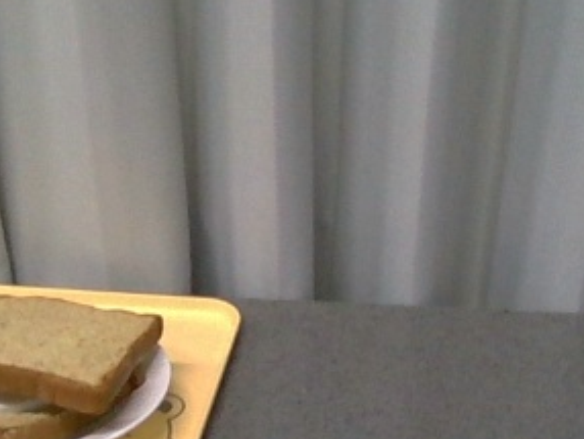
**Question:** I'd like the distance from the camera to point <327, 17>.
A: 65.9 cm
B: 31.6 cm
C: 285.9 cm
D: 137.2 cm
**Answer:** A

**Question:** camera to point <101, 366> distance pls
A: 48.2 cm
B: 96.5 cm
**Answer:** A

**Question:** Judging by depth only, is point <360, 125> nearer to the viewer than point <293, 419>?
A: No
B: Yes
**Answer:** A

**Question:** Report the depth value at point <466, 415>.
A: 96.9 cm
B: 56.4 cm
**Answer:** B

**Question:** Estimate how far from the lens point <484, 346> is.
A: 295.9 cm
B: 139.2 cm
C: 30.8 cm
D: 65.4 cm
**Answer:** D

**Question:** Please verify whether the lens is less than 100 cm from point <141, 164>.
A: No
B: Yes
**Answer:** B

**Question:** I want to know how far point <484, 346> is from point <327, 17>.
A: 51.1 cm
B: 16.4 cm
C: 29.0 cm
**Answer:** C

